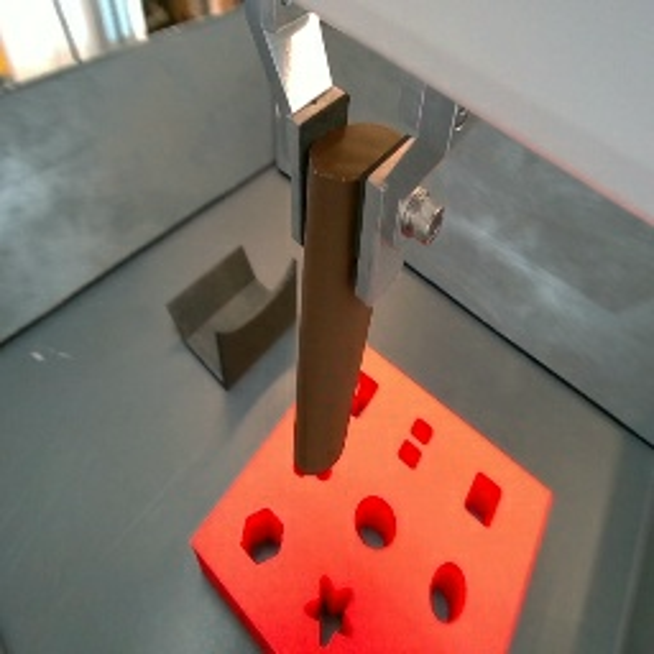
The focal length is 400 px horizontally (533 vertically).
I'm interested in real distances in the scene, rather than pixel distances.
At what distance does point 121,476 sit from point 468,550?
0.334m

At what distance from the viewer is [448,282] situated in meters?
0.557

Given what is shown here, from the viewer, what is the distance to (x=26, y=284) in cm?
49.2

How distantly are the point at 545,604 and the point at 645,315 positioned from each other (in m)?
0.281

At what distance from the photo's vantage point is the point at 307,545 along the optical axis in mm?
328

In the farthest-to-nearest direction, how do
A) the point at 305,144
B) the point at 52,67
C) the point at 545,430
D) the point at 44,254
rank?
the point at 52,67
the point at 44,254
the point at 545,430
the point at 305,144

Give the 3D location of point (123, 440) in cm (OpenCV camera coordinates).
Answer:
(-20.8, 8.9, 42.4)

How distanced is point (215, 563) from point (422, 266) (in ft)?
1.323

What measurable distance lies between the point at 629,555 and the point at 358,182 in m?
0.441

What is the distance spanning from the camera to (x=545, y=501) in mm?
357

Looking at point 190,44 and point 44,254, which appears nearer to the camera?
point 44,254

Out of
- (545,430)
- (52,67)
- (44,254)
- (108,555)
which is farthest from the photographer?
(52,67)

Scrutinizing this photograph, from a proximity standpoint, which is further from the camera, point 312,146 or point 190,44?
point 190,44

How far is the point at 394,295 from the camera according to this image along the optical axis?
0.557m

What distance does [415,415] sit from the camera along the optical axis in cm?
39.8

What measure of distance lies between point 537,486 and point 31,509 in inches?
18.81

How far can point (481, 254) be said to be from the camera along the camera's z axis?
1.773ft

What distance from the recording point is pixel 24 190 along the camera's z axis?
496 millimetres

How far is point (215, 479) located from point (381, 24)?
0.385m

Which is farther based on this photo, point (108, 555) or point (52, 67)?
point (52, 67)

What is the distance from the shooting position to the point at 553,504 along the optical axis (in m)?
0.409

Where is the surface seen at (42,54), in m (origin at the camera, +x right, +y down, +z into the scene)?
(-0.409, -0.304, 0.585)

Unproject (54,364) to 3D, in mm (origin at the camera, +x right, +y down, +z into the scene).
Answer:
(-313, 30, 469)
